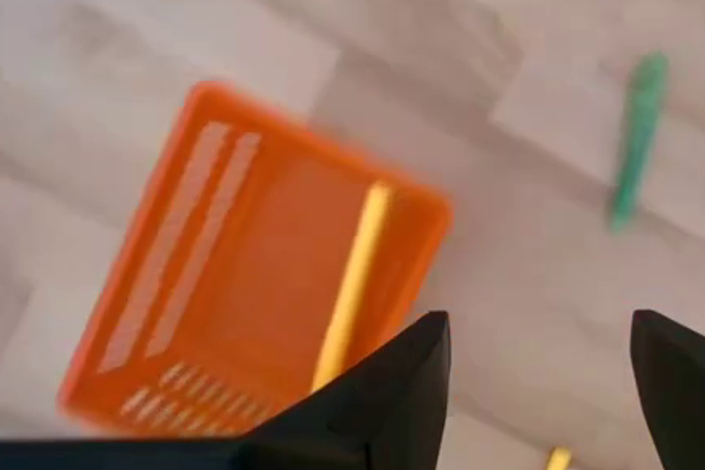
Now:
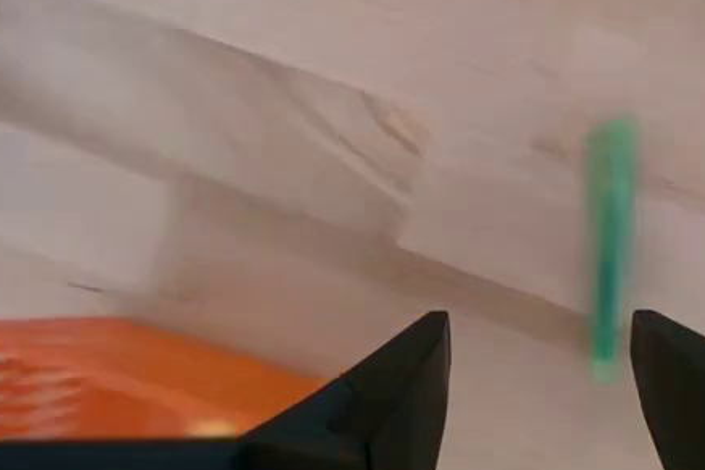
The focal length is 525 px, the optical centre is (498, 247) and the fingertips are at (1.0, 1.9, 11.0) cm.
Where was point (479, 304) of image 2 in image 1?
[542, 168]
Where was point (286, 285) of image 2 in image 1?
[406, 135]
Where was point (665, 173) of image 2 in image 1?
[682, 99]
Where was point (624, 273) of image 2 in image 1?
[643, 164]
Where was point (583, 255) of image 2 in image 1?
[617, 146]
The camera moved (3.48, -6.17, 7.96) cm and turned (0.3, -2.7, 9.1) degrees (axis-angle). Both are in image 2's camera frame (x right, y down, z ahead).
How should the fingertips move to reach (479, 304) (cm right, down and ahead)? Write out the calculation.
In image 1: (542, 168)
Lens distortion: small
Without the rotation = (542, 168) rotated by (-0.3, 2.7, -9.1) degrees = (554, 162)
Disparity in y = 162 - 304 = -142 px
Pixels from centre = 162 - 247 = -85 px
Depth = (focal length * move down - pixels from centre * move ahead) / disparity = (525 * (-6.17) - (-85) * 7.96) / (-142) = (-3239.25 - (-676.6)) / (-142) = -2562.65 / (-142) = 18.0 cm
Right of the camera = (x - centre x) * depth / focal length = (479 - 498) * 18.0 / 525 = -0.7 cm
Down from the camera = (y - centre y) * depth / focal length = (304 - 247) * 18.0 / 525 = 2.0 cm
Offset = (right, down, depth) - fingertips = (-0.7, 2.0, 18.0) - (1.0, 1.9, 11.0) = (-1.7, 0.1, 7.0) cm
Between the fingers? no
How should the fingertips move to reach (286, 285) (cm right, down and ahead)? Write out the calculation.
In image 1: (406, 135)
Lens distortion: small
Without the rotation = (406, 135) rotated by (-0.3, 2.7, -9.1) degrees = (415, 153)
Disparity in y = 153 - 285 = -132 px
Pixels from centre = 153 - 247 = -94 px
Depth = (focal length * move down - pixels from centre * move ahead) / disparity = (525 * (-6.17) - (-94) * 7.96) / (-132) = (-3239.25 - (-748.24)) / (-132) = -2491.01 / (-132) = 18.9 cm
Right of the camera = (x - centre x) * depth / focal length = (286 - 498) * 18.9 / 525 = -7.6 cm
Down from the camera = (y - centre y) * depth / focal length = (285 - 247) * 18.9 / 525 = 1.4 cm
Offset = (right, down, depth) - fingertips = (-7.6, 1.4, 18.9) - (1.0, 1.9, 11.0) = (-8.6, -0.5, 7.9) cm
Between the fingers? no
